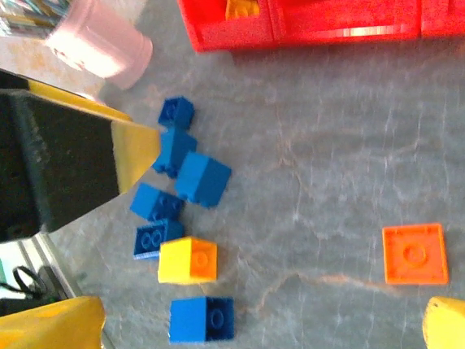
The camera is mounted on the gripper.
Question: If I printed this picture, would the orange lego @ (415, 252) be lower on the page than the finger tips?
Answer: Nope.

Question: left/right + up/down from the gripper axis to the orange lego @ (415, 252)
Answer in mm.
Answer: It's 87 mm right and 38 mm down in the gripper's frame.

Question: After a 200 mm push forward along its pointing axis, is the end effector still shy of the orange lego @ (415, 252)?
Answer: Nope

